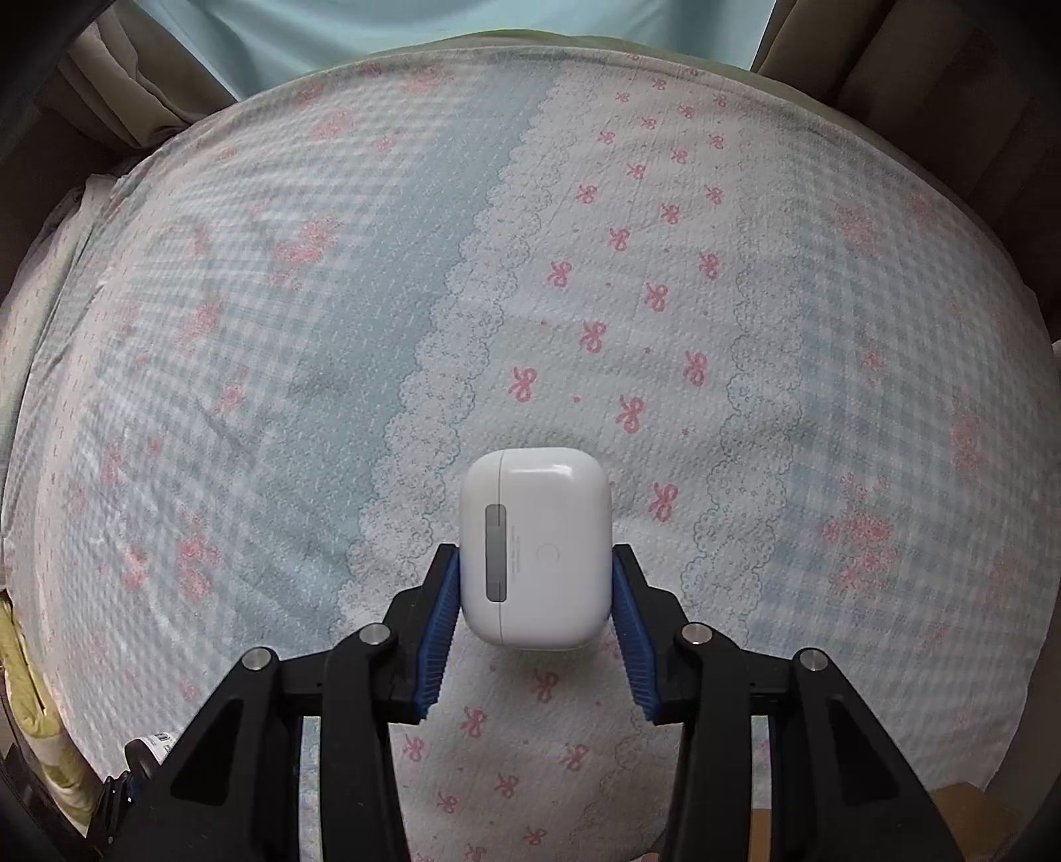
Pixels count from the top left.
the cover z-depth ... 185 millimeters
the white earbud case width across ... 40 millimeters
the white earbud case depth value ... 102 millimeters
